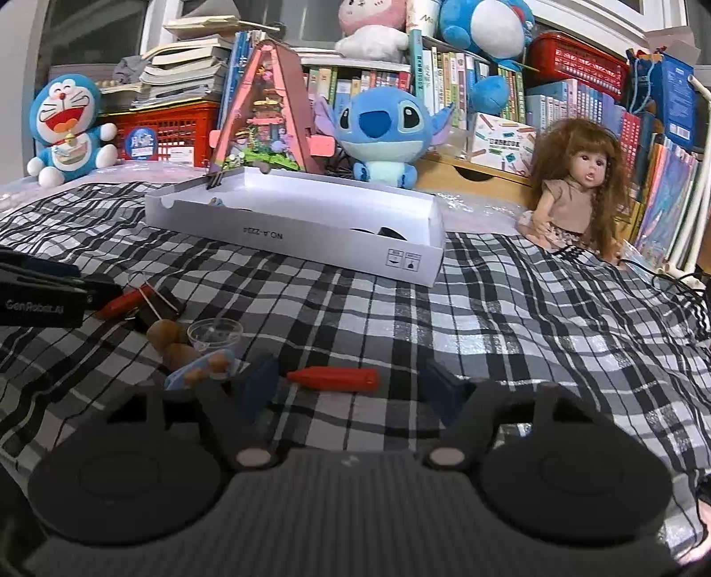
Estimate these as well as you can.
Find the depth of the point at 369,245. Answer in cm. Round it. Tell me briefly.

The depth of the point at 369,245 is 26 cm.

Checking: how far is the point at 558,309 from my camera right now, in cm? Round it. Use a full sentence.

The photo places the point at 558,309 at a depth of 27 cm.

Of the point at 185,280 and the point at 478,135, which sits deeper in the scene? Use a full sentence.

Between the point at 185,280 and the point at 478,135, the one lying at greater depth is the point at 478,135.

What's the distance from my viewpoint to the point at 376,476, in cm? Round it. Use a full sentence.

The point at 376,476 lies at roughly 5 cm from the camera.

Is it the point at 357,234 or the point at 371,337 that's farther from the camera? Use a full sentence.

In this photo, of the point at 357,234 and the point at 371,337, the more distant one is the point at 357,234.

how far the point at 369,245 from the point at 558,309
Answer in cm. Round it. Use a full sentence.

Measured point to point, the point at 369,245 and the point at 558,309 are 19 cm apart.

